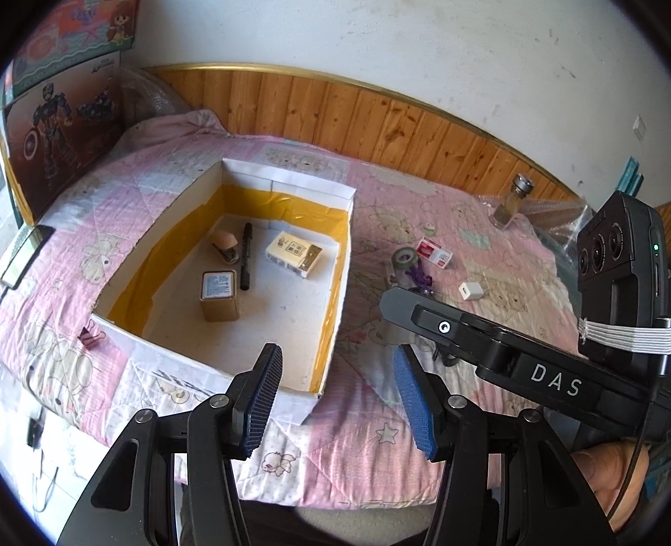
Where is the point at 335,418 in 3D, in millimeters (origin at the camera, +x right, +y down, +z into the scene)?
(0, 167, 273)

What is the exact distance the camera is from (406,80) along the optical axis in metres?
0.561

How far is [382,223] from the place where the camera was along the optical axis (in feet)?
1.805

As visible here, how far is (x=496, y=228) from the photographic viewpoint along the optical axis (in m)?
0.697

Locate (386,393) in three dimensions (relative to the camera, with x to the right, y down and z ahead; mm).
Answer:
(65, 153, 310)

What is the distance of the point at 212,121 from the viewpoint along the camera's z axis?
65.3cm

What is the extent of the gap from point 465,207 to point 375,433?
0.686m

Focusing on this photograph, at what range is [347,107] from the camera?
0.637 metres

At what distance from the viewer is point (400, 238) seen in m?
0.529

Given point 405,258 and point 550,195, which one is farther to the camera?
point 550,195

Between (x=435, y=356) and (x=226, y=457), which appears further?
(x=435, y=356)

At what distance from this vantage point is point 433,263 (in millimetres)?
504

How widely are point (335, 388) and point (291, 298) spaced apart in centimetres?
14.2

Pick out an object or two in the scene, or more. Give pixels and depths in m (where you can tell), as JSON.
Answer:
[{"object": "pink binder clip", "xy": [92, 338]}, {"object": "small stapler", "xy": [225, 245], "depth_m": 0.366}, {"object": "glass jar", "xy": [512, 202]}, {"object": "black marker", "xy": [245, 256], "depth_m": 0.388}, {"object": "gold tin", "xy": [219, 295], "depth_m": 0.293}, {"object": "white cardboard box", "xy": [292, 187], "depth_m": 0.390}]

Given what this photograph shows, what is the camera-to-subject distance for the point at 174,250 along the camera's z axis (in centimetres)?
30.7

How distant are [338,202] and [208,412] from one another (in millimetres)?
367

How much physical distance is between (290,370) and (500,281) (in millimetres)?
500

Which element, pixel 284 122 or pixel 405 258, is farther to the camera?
pixel 284 122
